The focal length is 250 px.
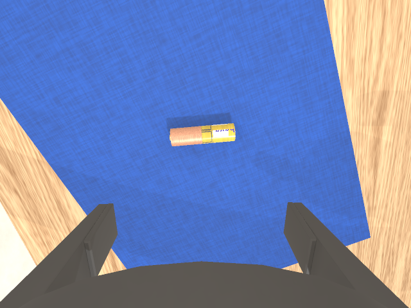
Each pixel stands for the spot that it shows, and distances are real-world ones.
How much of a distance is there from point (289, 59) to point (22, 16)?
0.800 ft

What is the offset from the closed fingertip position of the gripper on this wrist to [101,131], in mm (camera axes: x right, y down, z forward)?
(-106, -51, 151)

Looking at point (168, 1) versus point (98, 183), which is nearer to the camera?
point (168, 1)

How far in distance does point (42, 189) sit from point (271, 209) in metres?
0.269

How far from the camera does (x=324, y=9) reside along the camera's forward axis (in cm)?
22.7

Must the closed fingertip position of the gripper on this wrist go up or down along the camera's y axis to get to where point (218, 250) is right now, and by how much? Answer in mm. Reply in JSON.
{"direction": "down", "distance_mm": 99}

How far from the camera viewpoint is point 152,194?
0.951 feet

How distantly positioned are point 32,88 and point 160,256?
0.785 ft

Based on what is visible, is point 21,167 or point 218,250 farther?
point 218,250

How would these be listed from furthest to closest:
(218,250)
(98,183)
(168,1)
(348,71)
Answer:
(218,250) → (98,183) → (348,71) → (168,1)

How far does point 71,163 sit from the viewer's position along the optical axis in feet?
0.885

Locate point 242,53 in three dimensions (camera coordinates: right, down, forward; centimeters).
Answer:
(3.6, -9.6, 23.8)

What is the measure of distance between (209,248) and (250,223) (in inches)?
2.51

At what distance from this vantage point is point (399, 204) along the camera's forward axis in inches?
12.43

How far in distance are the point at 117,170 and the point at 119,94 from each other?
0.083 meters

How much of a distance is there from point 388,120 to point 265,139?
0.449ft

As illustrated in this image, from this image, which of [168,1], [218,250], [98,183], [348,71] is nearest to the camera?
[168,1]

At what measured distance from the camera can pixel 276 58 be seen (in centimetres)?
24.1

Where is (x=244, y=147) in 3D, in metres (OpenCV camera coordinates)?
(0.043, -0.007, 0.274)

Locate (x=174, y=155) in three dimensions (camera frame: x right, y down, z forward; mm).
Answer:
(-34, 1, 273)

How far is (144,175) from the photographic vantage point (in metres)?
0.280

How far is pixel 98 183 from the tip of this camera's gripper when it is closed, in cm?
21.0

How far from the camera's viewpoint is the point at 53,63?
0.232 m

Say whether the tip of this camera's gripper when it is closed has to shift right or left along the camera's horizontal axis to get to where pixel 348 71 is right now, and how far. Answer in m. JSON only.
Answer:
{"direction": "right", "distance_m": 0.145}

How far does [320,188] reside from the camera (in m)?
0.299

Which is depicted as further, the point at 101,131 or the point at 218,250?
the point at 218,250

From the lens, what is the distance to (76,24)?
221 mm
